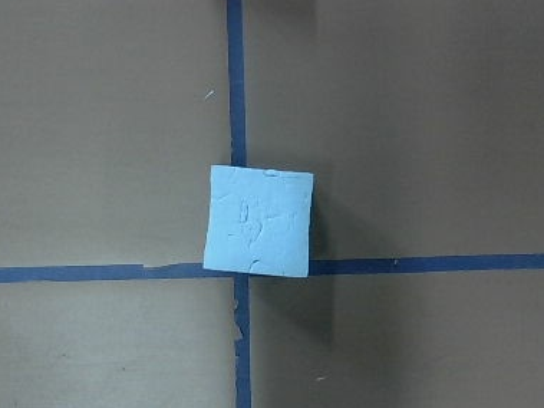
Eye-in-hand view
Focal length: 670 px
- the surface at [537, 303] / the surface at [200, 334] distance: 222 mm.
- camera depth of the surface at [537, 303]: 441 mm.
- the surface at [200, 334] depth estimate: 435 mm.
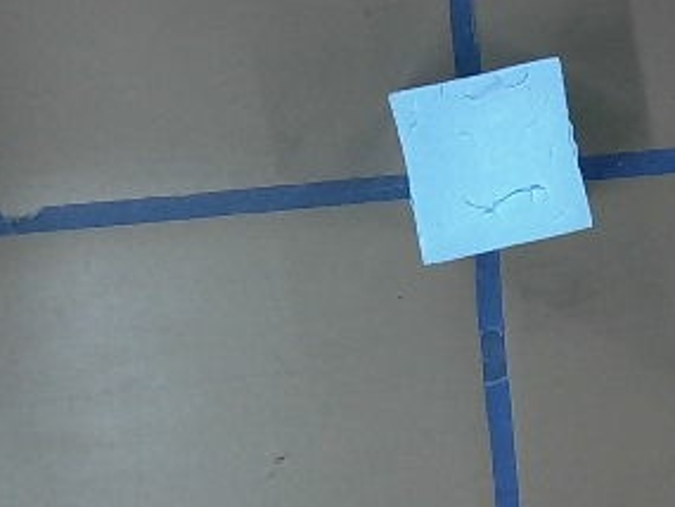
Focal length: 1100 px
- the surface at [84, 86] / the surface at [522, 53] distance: 170 mm.
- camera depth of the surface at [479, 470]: 457 mm.
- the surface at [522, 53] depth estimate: 424 mm.
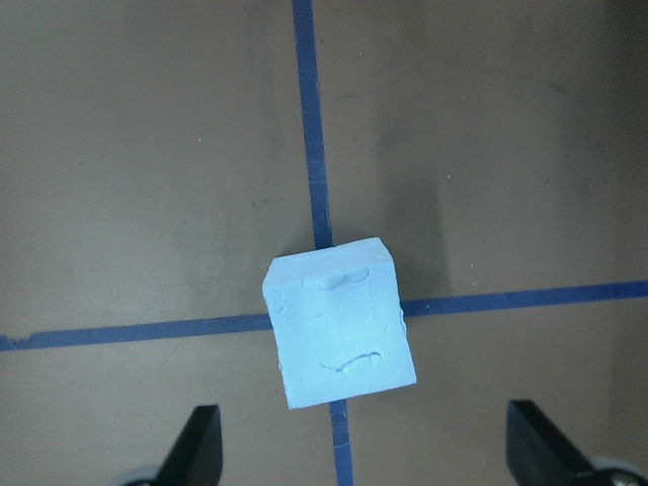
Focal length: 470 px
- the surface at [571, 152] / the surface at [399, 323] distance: 137 mm.
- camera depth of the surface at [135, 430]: 286 mm.
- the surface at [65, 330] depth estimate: 273 mm.
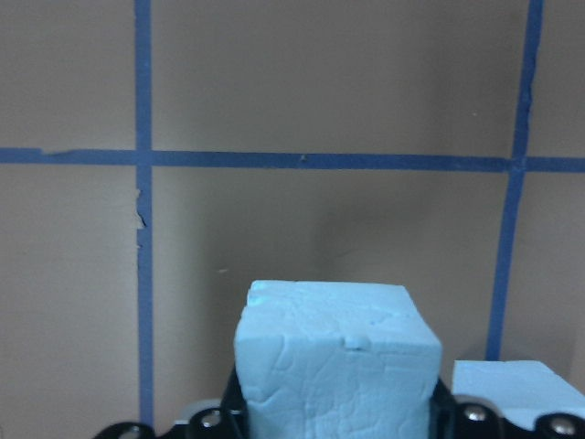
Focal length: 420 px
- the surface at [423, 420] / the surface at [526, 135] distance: 221 mm.
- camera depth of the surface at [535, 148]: 274 mm.
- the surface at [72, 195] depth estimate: 272 mm.
